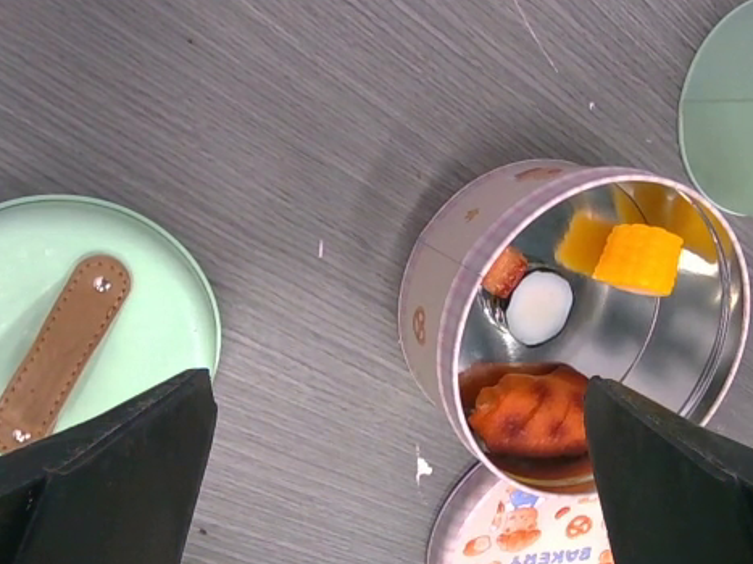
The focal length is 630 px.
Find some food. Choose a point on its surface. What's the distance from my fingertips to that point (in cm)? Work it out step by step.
Where the fingertips would meet: at (397, 385), depth: about 14.9 cm
Food: at (529, 416), depth: about 28.2 cm
Forward = object depth - fingertip depth = 28.2 - 14.9 = 13.3 cm
Right of the fingertips: about 5.7 cm
Down from the fingertips: about 2.9 cm
Total distance = sqrt(forward^2 + right^2 + down^2) = sqrt(13.3^2 + 5.7^2 + 2.9^2) = 14.8 cm
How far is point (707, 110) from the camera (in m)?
0.28
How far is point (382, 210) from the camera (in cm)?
26.9
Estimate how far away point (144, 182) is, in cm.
23.8
